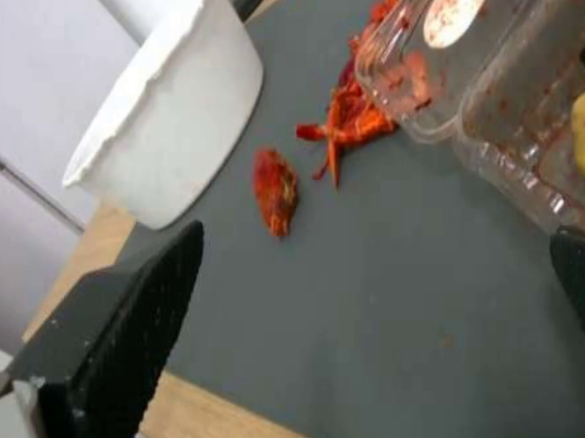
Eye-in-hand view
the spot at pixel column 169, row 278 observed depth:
107 millimeters
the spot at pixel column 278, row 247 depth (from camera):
286 millimeters
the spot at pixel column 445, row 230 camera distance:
189 millimeters
